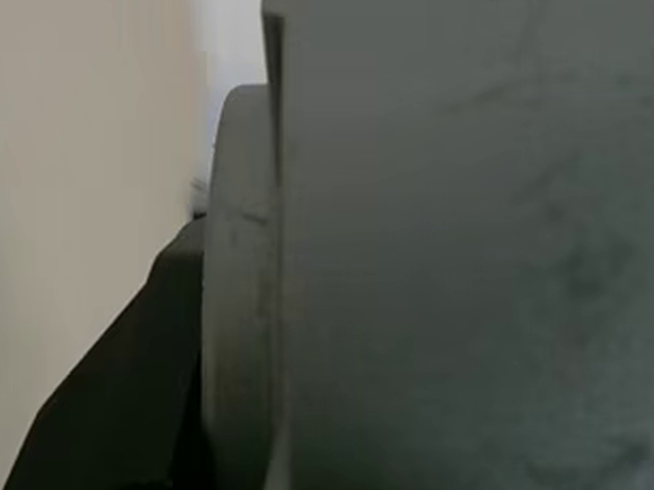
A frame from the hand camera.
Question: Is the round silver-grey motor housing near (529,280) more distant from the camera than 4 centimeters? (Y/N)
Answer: Y.

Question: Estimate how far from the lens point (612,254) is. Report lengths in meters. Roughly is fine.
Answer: Around 0.06 meters.

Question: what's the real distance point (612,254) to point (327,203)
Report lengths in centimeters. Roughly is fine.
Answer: Around 2 centimeters.

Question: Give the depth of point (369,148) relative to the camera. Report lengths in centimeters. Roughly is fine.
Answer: Around 6 centimeters.

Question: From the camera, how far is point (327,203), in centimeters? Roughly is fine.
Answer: Around 6 centimeters.

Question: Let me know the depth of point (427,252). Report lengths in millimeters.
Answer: Around 61 millimeters.

